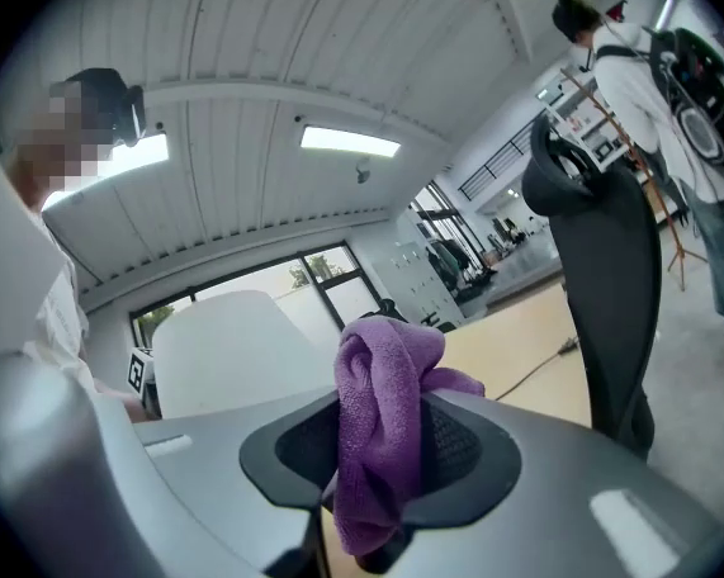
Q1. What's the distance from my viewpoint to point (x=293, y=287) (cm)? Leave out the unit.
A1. 290.2

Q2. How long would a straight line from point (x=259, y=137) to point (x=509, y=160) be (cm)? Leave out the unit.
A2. 479.4

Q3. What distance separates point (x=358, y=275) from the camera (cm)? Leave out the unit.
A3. 342.7

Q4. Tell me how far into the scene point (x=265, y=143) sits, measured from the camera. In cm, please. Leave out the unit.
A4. 143.2

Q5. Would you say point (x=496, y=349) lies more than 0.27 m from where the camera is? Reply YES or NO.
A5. YES

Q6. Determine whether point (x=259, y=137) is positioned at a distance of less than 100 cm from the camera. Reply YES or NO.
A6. NO

